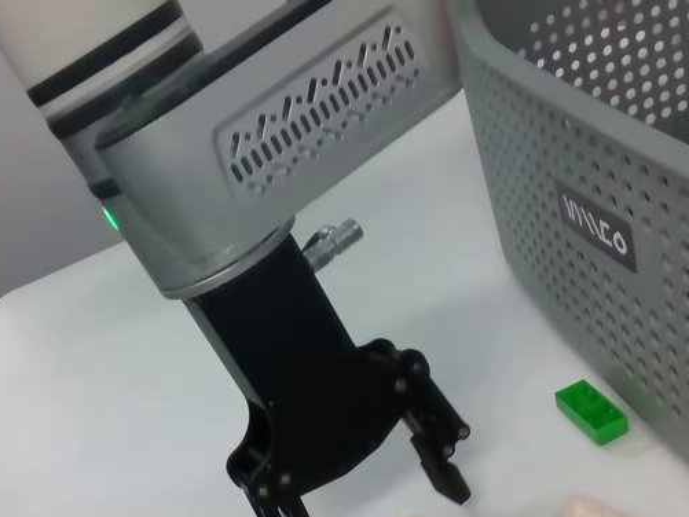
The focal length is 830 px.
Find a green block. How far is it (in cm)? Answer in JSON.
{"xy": [583, 404], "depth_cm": 37.7}
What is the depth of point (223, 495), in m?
0.432
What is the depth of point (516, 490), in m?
0.368
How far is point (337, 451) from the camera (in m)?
0.306
